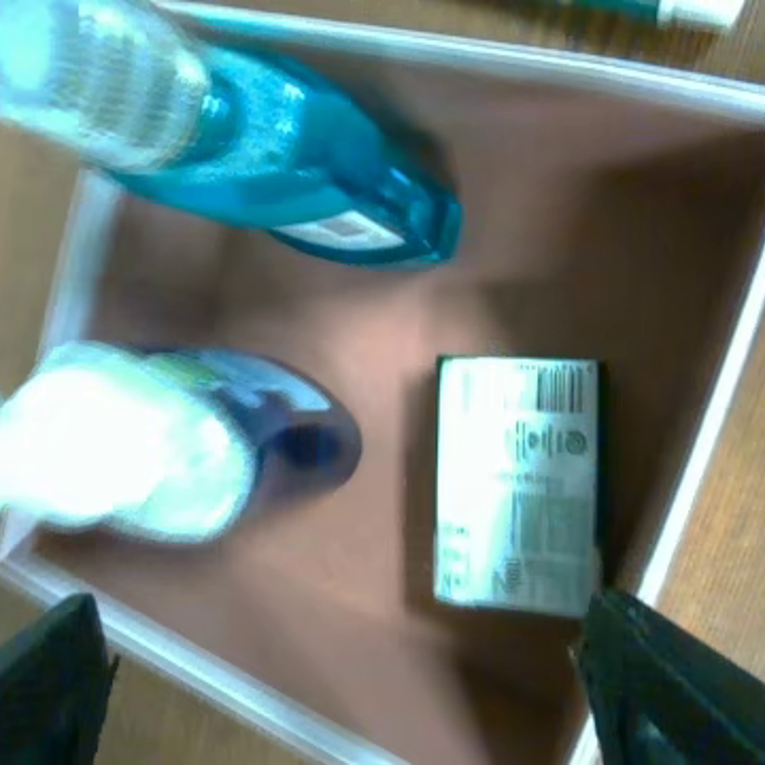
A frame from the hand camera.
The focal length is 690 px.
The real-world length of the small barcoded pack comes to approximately 86 mm.
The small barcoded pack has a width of 54 mm.
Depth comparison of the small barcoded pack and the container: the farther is the small barcoded pack.
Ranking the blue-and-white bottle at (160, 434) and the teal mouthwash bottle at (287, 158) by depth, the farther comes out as the blue-and-white bottle.
